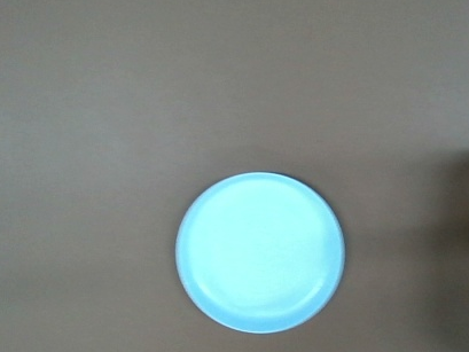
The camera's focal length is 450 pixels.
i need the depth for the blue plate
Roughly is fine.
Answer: 51 centimetres
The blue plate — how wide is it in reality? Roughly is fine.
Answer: 19 centimetres
